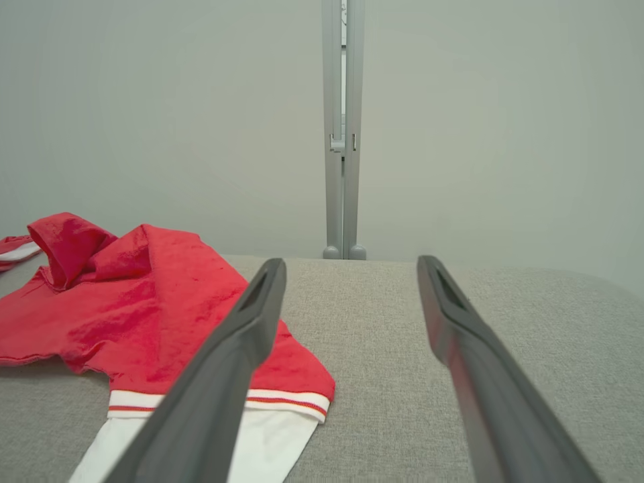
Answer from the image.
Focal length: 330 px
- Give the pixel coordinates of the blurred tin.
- blurred tin not found
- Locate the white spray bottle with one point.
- not in frame
- Give a pixel on the garment, and its distance along the optical axis in cm.
- column 132, row 294, 34.2 centimeters
